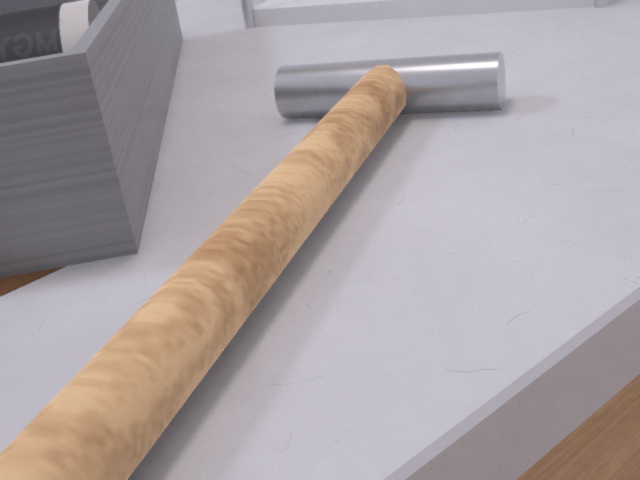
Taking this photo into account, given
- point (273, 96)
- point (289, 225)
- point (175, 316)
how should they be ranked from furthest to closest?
point (273, 96) > point (289, 225) > point (175, 316)

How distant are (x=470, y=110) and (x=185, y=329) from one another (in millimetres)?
235

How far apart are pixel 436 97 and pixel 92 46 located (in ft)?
0.56

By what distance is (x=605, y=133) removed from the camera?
14.23 inches

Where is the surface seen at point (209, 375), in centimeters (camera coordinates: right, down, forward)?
(-3.0, 3.7, 23.8)

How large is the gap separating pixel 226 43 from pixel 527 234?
40.9 centimetres

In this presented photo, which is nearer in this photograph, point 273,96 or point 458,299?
point 458,299

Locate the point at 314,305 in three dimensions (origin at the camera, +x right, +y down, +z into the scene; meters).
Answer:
(-0.002, 0.020, 0.265)

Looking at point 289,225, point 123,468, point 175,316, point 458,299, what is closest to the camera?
point 123,468

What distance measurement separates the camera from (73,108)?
0.29 meters

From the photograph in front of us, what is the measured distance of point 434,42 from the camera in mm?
551

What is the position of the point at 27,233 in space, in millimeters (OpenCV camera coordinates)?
(-105, -2, 311)

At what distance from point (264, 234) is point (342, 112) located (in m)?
0.11

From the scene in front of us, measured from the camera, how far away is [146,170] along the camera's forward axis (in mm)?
375

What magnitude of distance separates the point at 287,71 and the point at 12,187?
0.17 m

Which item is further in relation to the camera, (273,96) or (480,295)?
(273,96)

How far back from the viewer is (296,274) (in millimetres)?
286

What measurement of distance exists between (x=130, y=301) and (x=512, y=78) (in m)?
0.26

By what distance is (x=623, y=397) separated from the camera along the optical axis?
148.3 centimetres

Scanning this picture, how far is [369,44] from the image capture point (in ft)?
1.88

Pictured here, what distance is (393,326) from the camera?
9.74 inches

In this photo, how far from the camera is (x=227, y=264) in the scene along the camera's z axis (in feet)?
0.81

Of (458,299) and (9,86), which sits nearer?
(458,299)
